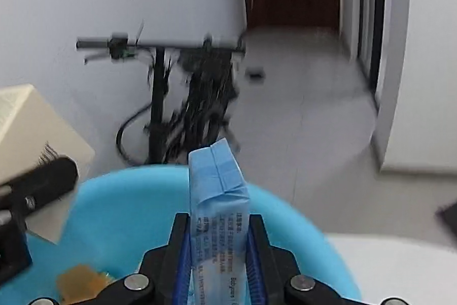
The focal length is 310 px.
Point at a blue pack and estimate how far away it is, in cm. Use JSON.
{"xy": [219, 196], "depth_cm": 10.5}
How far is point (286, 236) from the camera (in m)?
0.21
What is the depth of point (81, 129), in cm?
115.5
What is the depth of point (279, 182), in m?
1.53
